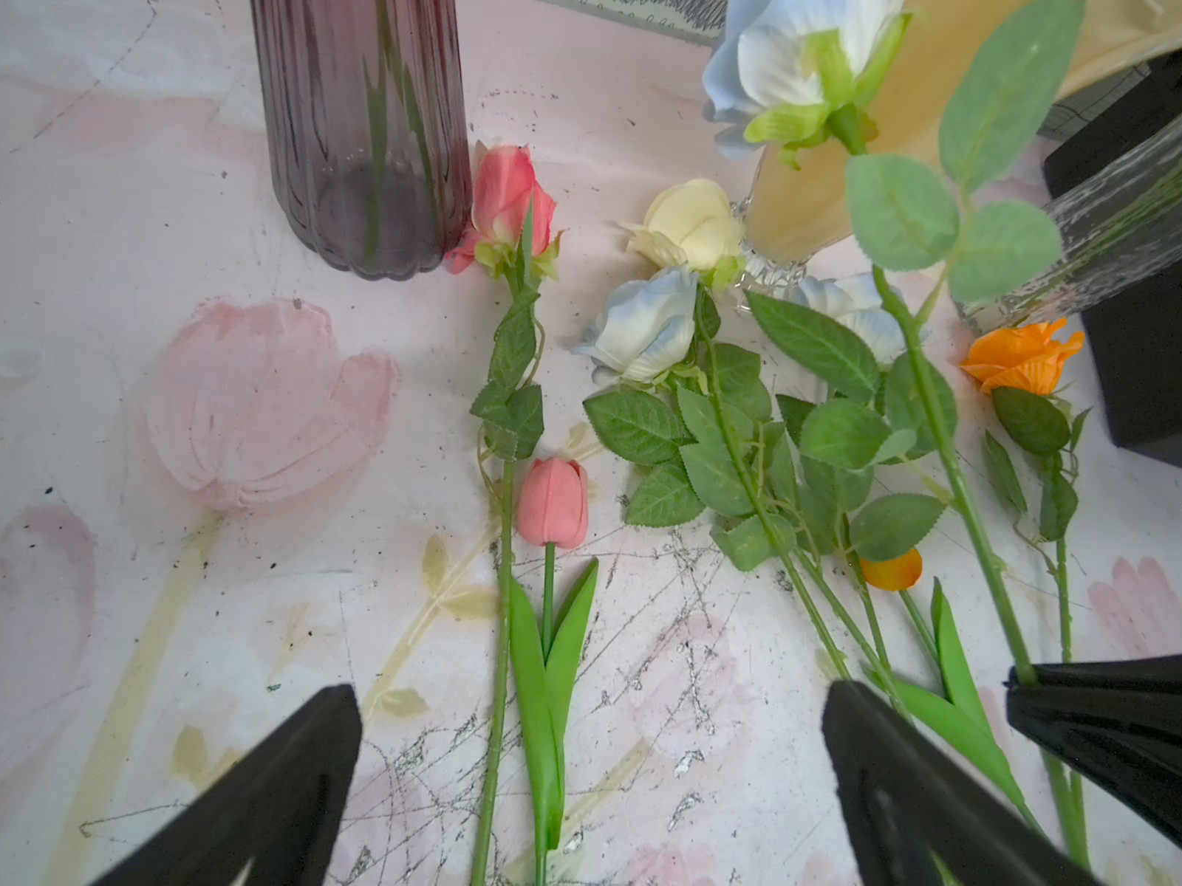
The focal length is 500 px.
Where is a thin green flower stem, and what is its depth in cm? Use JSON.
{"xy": [918, 619], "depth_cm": 32.1}
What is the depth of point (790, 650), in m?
0.293
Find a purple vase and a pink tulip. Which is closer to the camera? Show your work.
Purple vase: at (361, 81), depth ≈ 19.2 cm
Pink tulip: at (553, 490), depth ≈ 24.6 cm
Compare the depths: 19.2 < 24.6
Answer: purple vase
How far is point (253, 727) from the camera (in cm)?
21.0
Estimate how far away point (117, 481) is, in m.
0.223
